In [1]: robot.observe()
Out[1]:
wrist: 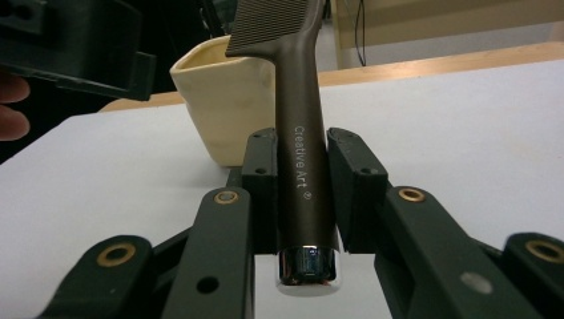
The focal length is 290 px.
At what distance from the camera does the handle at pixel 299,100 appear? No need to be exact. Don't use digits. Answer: ten centimetres
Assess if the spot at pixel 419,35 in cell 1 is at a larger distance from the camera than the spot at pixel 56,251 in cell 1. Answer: yep
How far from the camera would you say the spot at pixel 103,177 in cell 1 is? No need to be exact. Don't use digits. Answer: thirty-five centimetres
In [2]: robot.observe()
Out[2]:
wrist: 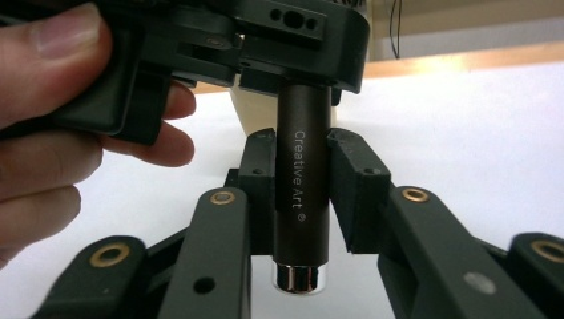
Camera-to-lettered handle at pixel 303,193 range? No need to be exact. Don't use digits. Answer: ten centimetres
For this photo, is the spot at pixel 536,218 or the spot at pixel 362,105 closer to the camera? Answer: the spot at pixel 536,218
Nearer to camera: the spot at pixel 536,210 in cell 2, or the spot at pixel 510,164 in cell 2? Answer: the spot at pixel 536,210 in cell 2
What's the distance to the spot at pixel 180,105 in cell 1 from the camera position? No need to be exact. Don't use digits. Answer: forty-eight centimetres
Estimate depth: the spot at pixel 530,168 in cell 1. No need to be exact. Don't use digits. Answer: twenty-one centimetres
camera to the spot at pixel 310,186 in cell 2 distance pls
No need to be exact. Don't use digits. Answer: ten centimetres
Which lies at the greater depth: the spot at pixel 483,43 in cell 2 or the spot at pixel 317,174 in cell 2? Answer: the spot at pixel 483,43 in cell 2
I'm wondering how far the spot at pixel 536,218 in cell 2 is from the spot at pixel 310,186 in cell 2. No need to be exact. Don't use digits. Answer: eighteen centimetres
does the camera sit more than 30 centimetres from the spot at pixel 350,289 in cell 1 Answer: nope
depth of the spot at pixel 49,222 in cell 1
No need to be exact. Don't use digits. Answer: thirty centimetres
